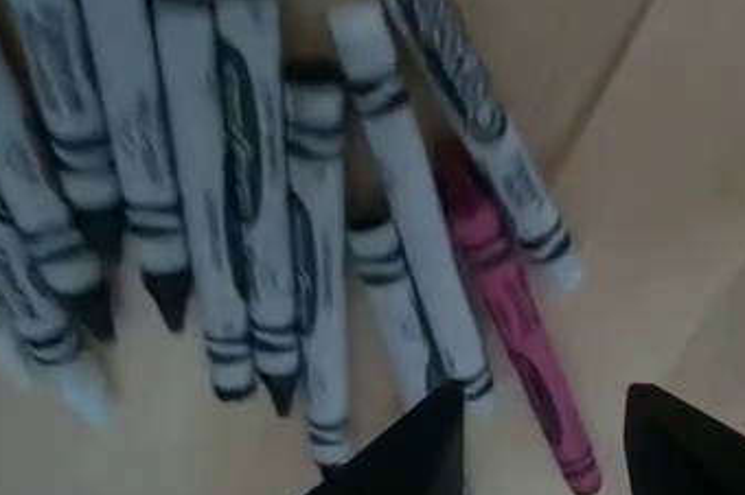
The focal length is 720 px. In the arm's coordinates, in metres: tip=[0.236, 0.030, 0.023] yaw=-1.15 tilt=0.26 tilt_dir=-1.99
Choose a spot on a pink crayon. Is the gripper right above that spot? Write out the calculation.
Pink crayon: pixel (491, 263)
Spot straight below the gripper: (510, 303)
Offset right in the picture: about -0.004 m
Offset up in the picture: about 0.009 m
Picture right, in the arm's axes = (cos(yaw), sin(yaw)) = (cos(-1.15), sin(-1.15)) = (0.408, -0.913)
Picture up, in the arm's axes = (-sin(yaw), cos(yaw)) = (0.913, 0.408)
Move = offset right * picture right + offset up * picture up = -0.004 * (0.408, -0.913) + 0.009 * (0.913, 0.408) = (0.007, 0.007) m
New position = tip + move = (0.236, 0.030) + (0.007, 0.007) = (0.243, 0.037) m
Distance to move = sqrt(0.007^2 + 0.007^2) = 0.010 m
Lined up (within 0.02 m)? 0.010 < 0.02, so yes
